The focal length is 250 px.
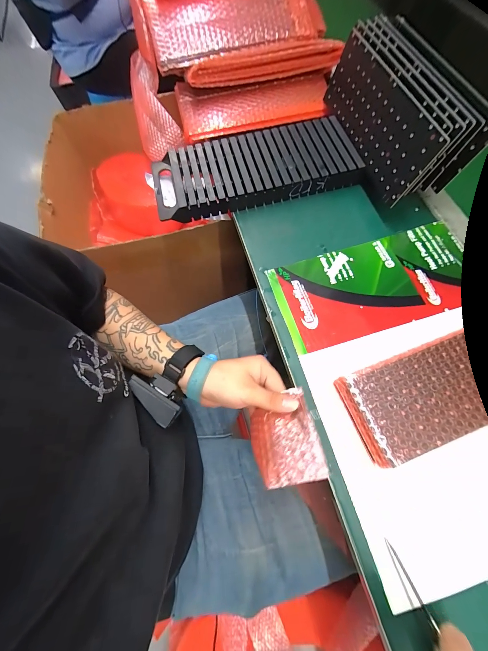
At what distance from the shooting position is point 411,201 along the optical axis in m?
0.414

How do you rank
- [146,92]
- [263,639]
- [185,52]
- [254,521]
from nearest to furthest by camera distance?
[254,521] → [185,52] → [263,639] → [146,92]

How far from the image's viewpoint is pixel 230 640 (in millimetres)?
657

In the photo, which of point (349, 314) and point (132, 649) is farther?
point (349, 314)

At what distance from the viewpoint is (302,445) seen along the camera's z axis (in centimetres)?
26.8

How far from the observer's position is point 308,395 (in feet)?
1.024

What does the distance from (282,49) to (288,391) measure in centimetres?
61.0

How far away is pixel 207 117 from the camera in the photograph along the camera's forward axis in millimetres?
468

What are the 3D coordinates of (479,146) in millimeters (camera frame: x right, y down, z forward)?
(304, -232, 325)

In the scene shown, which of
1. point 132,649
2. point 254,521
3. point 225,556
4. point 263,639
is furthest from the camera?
point 263,639

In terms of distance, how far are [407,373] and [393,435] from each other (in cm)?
7.1

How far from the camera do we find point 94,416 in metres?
0.212

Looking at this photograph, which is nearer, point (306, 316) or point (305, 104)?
point (306, 316)

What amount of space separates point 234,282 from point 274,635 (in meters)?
0.989

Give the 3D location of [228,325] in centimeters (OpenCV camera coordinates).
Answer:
(-3.1, 0.0, 51.0)

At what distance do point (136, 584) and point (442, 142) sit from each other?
1.772 feet

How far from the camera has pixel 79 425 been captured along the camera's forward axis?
0.644 ft

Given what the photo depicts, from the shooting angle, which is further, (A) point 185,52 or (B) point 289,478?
(A) point 185,52

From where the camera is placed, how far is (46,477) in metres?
0.163

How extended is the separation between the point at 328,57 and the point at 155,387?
0.656 meters

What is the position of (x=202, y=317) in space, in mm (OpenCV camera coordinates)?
(-86, -17, 524)

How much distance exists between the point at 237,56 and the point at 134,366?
0.567m

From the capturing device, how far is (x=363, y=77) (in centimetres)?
39.5
